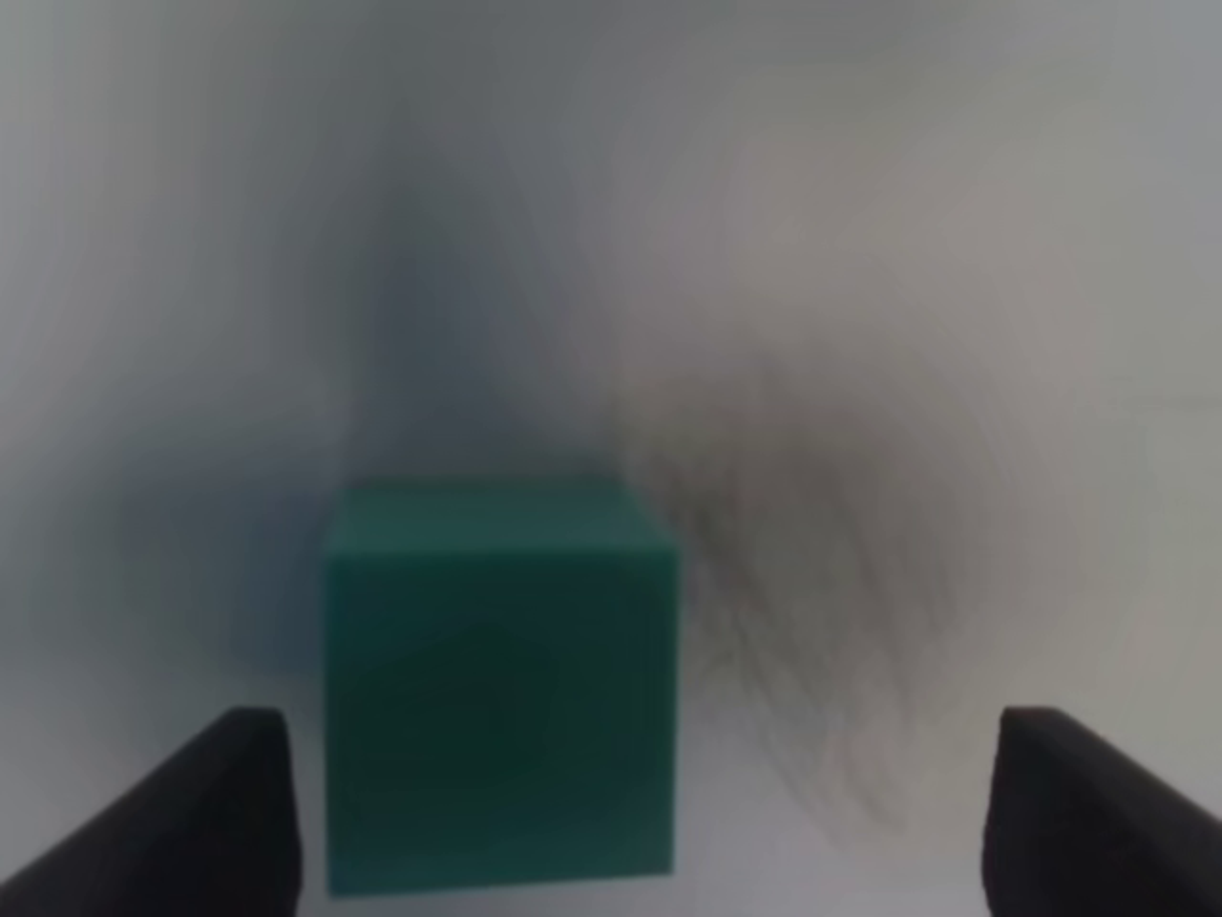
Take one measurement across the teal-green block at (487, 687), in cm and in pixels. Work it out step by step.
Real span ≈ 4.0 cm
Edge pixels: (325, 687), (674, 687)
Span in pixels = 674 − 325 = 349 px
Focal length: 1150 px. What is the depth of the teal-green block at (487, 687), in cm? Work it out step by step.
Depth = focal length × real span / span in pixels = 1150 × 4.0 / 349 = 13.2 cm
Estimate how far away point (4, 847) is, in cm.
17.8
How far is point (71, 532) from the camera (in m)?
0.174
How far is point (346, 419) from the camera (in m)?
0.175
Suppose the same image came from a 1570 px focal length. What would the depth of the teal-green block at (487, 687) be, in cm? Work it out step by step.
Depth = focal length × real span / span in pixels = 1570 × 4.0 / 349 = 18.0 cm
